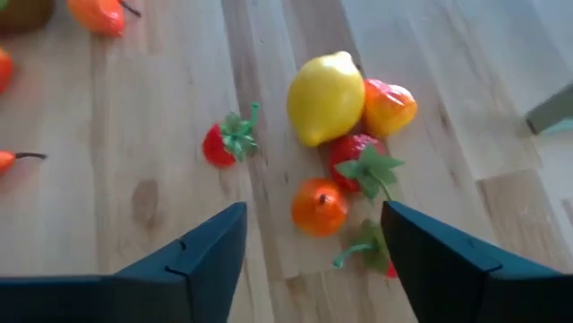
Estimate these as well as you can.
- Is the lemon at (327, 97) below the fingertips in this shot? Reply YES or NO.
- NO.
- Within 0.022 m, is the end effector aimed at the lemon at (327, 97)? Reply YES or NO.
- NO.
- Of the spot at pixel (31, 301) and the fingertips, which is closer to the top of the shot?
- The fingertips.
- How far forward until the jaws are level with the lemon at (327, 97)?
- About 0.059 m.
